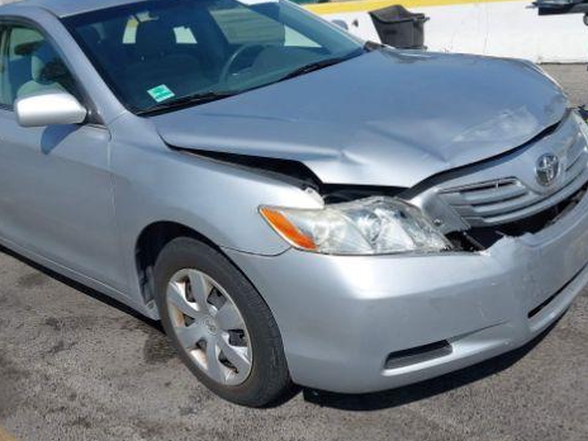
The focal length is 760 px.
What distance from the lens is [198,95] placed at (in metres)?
3.46

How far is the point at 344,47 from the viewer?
4136 millimetres

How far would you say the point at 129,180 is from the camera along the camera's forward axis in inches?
125

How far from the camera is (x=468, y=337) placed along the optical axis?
2.72 metres

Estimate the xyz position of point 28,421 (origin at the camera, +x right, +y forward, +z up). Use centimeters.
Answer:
(-117, 332, -88)

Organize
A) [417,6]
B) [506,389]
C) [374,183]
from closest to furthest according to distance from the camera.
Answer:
[374,183] < [506,389] < [417,6]

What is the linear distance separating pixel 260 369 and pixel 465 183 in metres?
1.04

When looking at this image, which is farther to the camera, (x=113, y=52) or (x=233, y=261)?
(x=113, y=52)

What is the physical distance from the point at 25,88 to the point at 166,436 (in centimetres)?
198

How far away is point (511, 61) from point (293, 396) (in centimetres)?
196

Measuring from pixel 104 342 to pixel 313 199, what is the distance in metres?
1.79

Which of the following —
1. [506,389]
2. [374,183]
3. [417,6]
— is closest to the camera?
[374,183]

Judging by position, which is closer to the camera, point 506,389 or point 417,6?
point 506,389

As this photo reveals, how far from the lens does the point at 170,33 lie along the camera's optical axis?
12.6 ft

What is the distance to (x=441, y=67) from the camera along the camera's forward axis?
3618 mm

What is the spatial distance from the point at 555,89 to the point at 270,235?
1.62 meters

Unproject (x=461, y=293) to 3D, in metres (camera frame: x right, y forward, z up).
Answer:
(0.57, 2.62, -0.25)

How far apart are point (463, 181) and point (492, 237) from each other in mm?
223

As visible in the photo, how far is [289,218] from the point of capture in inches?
104

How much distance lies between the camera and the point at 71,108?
331 centimetres

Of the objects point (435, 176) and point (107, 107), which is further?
point (107, 107)

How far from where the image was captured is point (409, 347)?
8.73ft

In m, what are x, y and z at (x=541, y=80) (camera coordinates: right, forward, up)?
(1.13, 3.53, 0.64)
